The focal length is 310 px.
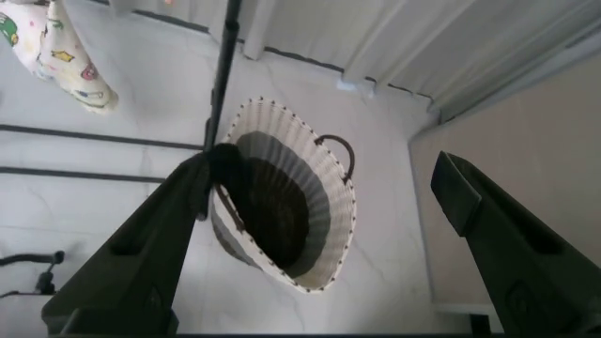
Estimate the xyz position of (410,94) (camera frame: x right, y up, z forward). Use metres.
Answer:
(0.629, 0.418, 1.702)

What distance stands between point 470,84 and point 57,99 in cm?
179.6

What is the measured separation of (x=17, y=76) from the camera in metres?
1.04

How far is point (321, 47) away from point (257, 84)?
0.35 meters

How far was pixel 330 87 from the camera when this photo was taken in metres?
1.51

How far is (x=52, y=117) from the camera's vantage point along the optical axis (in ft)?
3.39

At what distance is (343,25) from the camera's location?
128.9 cm

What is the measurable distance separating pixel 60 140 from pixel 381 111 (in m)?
1.38

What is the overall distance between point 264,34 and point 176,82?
412 mm

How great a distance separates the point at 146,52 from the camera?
123.1 centimetres

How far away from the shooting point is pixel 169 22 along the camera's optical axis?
129.9 cm

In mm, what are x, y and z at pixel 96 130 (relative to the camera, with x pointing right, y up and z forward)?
(-717, 135, 1069)

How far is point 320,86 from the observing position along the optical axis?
4.898ft

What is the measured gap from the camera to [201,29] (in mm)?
1333

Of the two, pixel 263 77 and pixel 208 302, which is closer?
pixel 208 302

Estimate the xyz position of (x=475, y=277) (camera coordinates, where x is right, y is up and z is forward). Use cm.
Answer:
(68.9, -42.3, 117.2)

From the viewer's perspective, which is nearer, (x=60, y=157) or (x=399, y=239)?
(x=60, y=157)

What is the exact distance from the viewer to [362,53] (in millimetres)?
1379

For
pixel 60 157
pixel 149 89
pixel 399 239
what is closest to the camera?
pixel 60 157

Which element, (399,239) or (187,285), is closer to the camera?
(187,285)

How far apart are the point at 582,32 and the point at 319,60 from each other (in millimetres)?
1051

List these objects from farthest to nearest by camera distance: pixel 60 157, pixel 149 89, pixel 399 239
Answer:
pixel 399 239, pixel 149 89, pixel 60 157

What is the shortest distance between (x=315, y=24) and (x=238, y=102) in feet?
1.53
